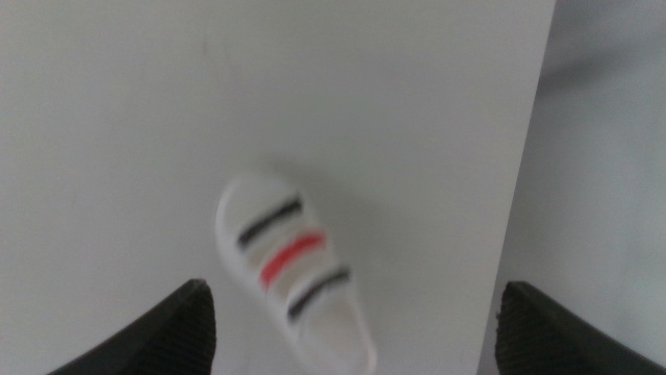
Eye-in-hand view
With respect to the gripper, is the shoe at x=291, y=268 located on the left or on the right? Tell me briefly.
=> To reach the shoe at x=291, y=268, the hand has to go left.
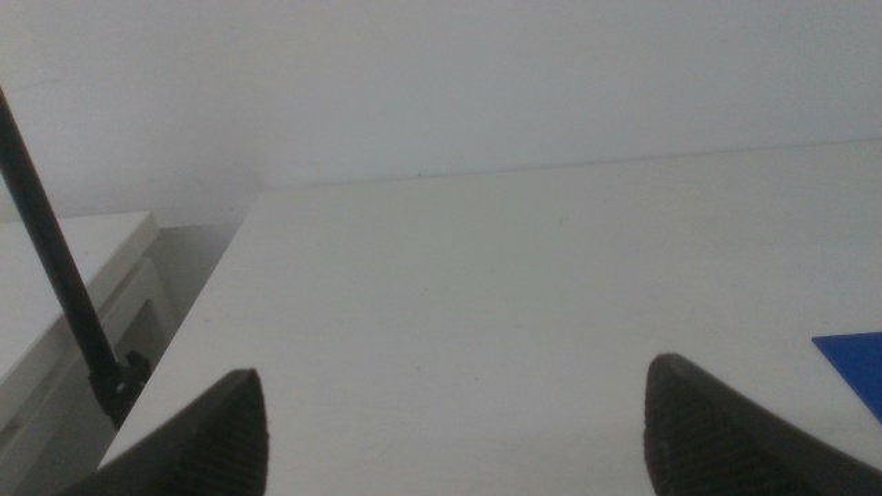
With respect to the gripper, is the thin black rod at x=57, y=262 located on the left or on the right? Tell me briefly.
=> To reach the thin black rod at x=57, y=262, the hand has to go left.
